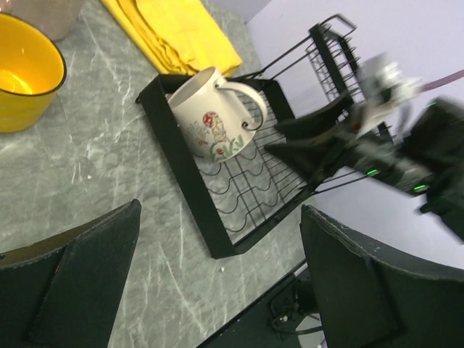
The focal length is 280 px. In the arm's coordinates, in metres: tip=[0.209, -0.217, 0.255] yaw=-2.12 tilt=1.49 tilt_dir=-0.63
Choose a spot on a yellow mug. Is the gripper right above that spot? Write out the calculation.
Yellow mug: pixel (32, 64)
Going straight down, the gripper lands at: (58, 278)
Gap right in the image ≈ -0.108 m
Gap up in the image ≈ 0.198 m
Image right, in the arm's axes = (cos(yaw), sin(yaw)) = (cos(-2.12), sin(-2.12)) = (-0.522, -0.853)
Image up, in the arm's axes = (-sin(yaw), cos(yaw)) = (0.853, -0.522)
Move = gap right · image right + gap up · image up = -0.108 · (-0.522, -0.853) + 0.198 · (0.853, -0.522) = (0.225, -0.011) m
New position = tip + move = (0.209, -0.217) + (0.225, -0.011) = (0.434, -0.228) m
Distance to move = √(0.225² + (-0.011)²) = 0.225 m
Lined up (within 0.02 m)? 0.225 ≥ 0.02, so no
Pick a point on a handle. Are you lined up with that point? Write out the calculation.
Handle: pixel (249, 125)
Going straight down, the gripper lands at: (58, 278)
Gap right in the image ≈ 0.150 m
Gap up in the image ≈ 0.228 m
Image right, in the arm's axes = (cos(yaw), sin(yaw)) = (cos(-2.12), sin(-2.12)) = (-0.522, -0.853)
Image up, in the arm's axes = (-sin(yaw), cos(yaw)) = (0.853, -0.522)
Move = gap right · image right + gap up · image up = 0.150 · (-0.522, -0.853) + 0.228 · (0.853, -0.522) = (0.116, -0.247) m
New position = tip + move = (0.209, -0.217) + (0.116, -0.247) = (0.325, -0.464) m
Distance to move = √(0.116² + (-0.247)²) = 0.273 m
Lined up (within 0.02 m)? 0.273 ≥ 0.02, so no
